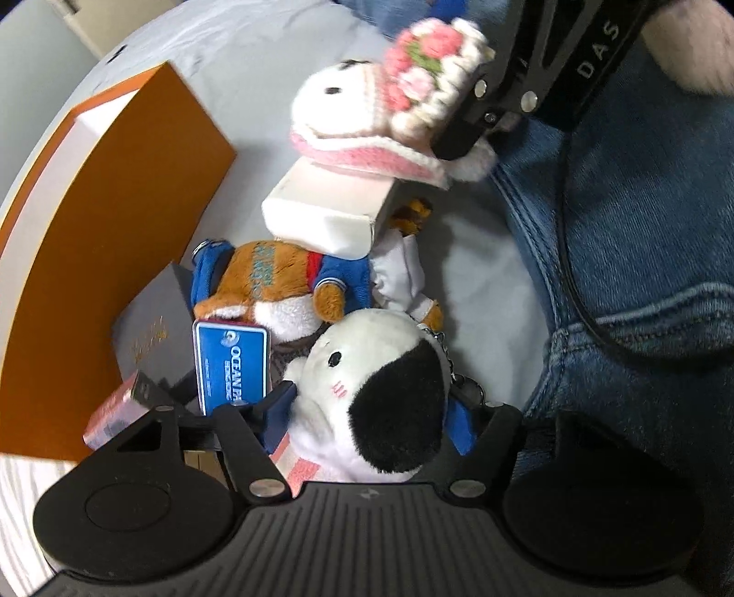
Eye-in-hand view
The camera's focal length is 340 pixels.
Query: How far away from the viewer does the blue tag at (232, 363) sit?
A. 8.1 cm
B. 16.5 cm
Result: B
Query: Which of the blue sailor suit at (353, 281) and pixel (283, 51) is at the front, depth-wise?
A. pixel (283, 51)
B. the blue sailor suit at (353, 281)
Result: B
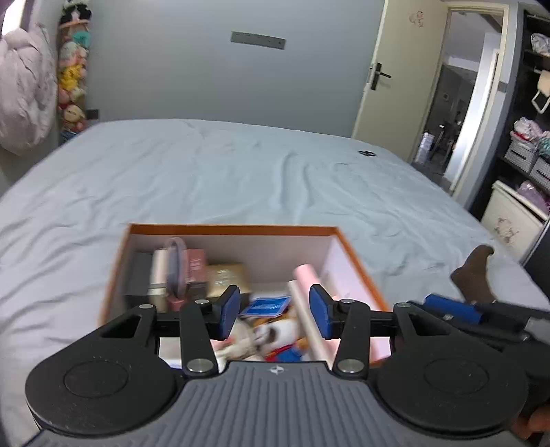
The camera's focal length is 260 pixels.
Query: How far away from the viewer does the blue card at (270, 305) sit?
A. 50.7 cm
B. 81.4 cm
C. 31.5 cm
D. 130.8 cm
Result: C
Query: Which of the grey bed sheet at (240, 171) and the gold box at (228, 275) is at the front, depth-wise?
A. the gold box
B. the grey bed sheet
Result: A
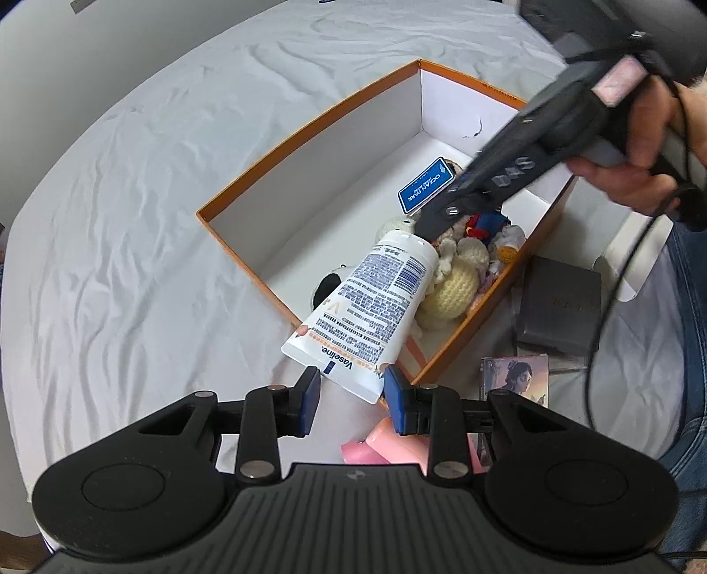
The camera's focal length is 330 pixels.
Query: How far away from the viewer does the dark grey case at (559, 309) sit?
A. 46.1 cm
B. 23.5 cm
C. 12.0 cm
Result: B
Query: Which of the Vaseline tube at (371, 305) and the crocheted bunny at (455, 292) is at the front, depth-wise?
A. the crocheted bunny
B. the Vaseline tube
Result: B
